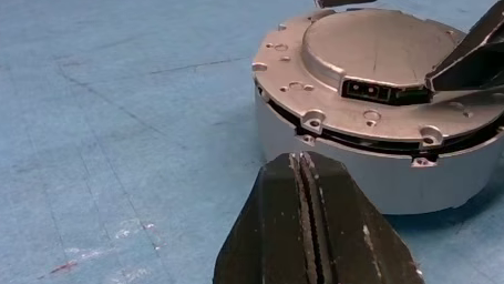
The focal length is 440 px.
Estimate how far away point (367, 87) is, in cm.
13.3
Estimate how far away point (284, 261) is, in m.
0.064
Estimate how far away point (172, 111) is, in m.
0.199
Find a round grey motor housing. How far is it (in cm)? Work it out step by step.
Position in the image: (342, 94)
Endpoints: (261, 47), (499, 158)
Size in the image = sqrt((499 - 261)**2 + (158 - 47)**2) = 263 px
Real size ~ 8.6 cm
Distance from the camera = focal length * real size / size in the image = 440 * 8.6 / 263 = 14.4 cm
